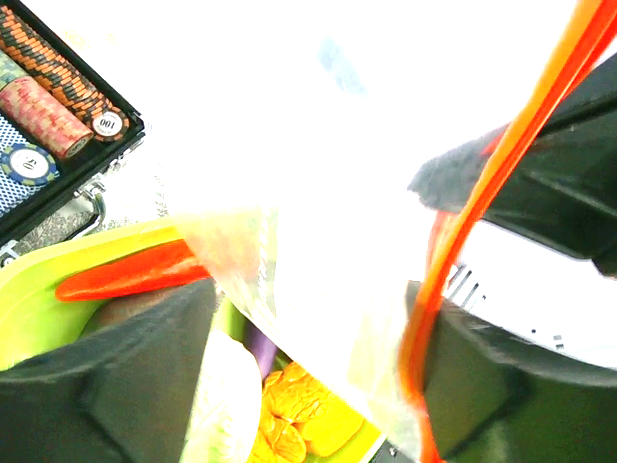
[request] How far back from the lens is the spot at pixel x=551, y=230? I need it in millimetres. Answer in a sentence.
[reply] From the lens, the spot at pixel x=551, y=230 is about 161 millimetres away.
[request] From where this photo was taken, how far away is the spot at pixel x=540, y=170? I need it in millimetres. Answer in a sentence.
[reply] The spot at pixel x=540, y=170 has a depth from the camera of 142 millimetres.
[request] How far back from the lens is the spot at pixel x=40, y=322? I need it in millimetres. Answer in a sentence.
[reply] Along the camera's viewing axis, the spot at pixel x=40, y=322 is 324 millimetres out.
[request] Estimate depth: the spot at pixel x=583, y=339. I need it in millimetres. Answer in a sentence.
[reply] Measured from the camera, the spot at pixel x=583, y=339 is 456 millimetres away.
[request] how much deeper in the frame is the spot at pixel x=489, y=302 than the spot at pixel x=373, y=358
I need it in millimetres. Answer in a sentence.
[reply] Along the viewing axis, the spot at pixel x=489, y=302 lies beyond the spot at pixel x=373, y=358 by 709 millimetres.
